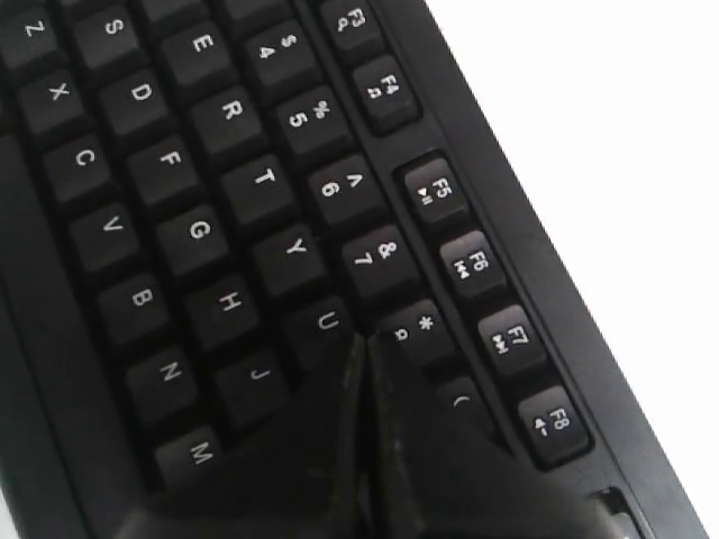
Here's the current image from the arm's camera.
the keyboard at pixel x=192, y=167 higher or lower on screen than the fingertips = Higher.
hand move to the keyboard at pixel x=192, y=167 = Left by 4.1 centimeters, up by 4.5 centimeters, forward by 3.3 centimeters.
